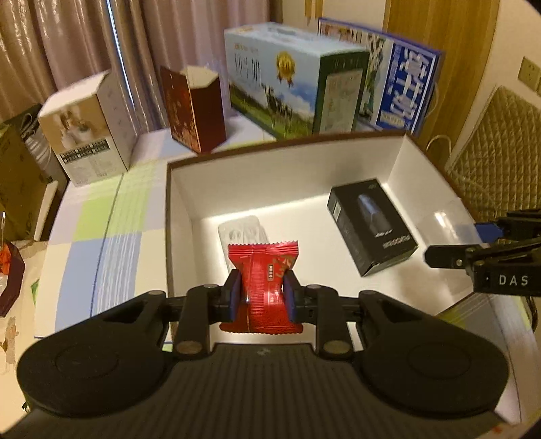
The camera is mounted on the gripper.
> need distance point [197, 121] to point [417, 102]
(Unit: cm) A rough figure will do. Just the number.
42
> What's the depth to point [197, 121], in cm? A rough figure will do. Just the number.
40
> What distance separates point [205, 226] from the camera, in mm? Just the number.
356
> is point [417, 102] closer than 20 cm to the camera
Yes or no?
no
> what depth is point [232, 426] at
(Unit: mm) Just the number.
35
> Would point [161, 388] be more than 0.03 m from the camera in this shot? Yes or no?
yes
